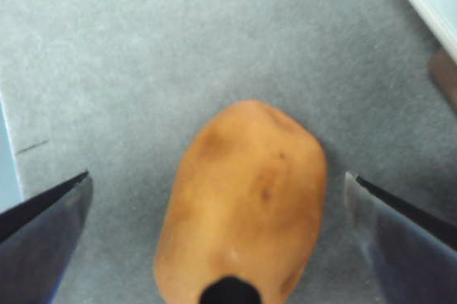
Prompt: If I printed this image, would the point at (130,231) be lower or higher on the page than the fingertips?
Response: The point at (130,231) is lower in the image.

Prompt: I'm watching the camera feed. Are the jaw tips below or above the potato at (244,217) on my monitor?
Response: In the image, the jaw tips are above the potato at (244,217).

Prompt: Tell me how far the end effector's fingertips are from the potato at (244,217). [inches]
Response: The potato at (244,217) is 0.6 inches away.

